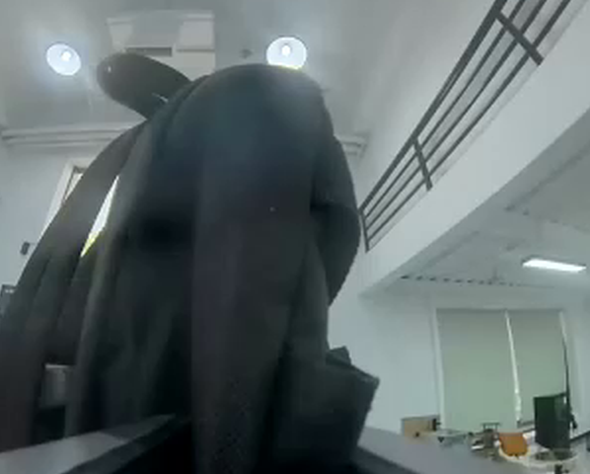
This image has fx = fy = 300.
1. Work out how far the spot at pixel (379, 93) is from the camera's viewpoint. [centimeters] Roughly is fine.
408 cm
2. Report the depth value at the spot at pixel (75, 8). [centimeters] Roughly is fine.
255 cm
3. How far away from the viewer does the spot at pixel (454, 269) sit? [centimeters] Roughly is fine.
386 cm
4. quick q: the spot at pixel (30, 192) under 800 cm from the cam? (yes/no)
Yes
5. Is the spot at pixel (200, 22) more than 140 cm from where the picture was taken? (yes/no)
Yes
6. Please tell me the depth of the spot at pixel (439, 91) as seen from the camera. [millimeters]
2714 mm
